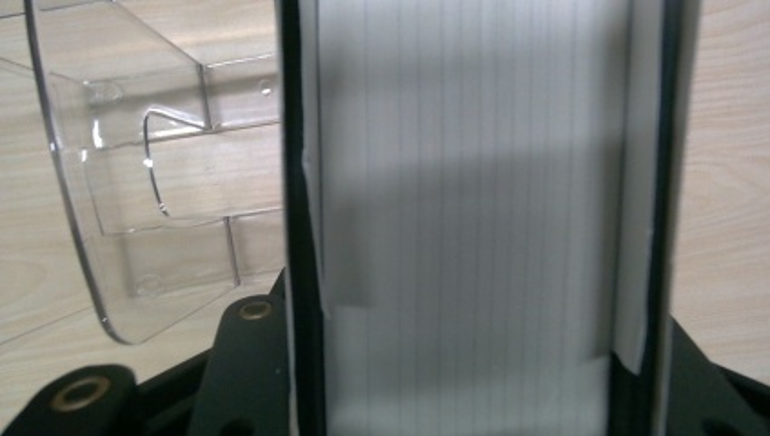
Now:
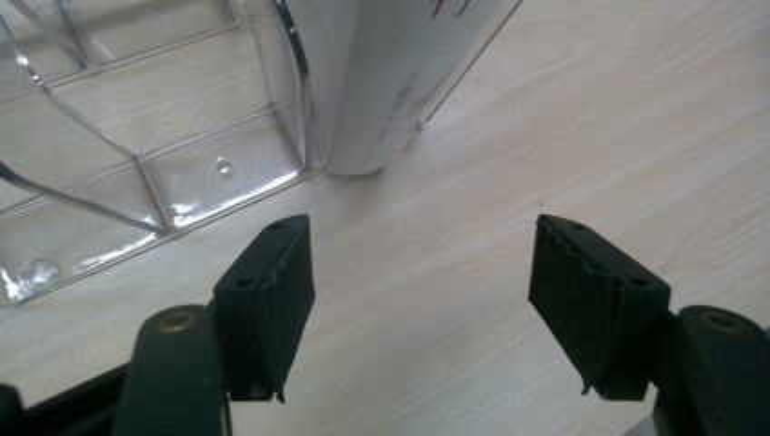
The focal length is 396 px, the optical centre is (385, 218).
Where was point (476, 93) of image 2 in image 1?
hidden
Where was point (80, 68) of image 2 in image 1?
[204, 126]
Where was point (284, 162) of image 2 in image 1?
hidden
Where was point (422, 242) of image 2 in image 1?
hidden
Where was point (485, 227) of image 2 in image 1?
hidden
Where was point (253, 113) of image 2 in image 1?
hidden
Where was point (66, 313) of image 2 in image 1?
[162, 315]
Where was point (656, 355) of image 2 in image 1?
on the gripper
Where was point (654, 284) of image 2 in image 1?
on the gripper
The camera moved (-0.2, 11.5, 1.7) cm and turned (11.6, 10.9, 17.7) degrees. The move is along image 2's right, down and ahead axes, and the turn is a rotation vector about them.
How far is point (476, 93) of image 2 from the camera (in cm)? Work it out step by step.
Same point in image 1: hidden, so can't triangulate
Depth ≈ 25.5 cm
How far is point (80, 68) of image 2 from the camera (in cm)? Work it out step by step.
Same point in image 1: (204, 126)
Lens distortion: small
Corrected for the turn = (204, 126) rotated by (-11.6, -10.9, -17.7) degrees = (97, 278)
Shift in y = 278 - 68 = 210 px
Pixels from centre = 278 - 218 = 60 px
Depth = (focal length · move down - pixels from centre · move ahead) / shift = (396 · 11.5 - 60 · 1.7) / 210 = (4554 - 102) / 210 = 4452 / 210 = 21.2 cm
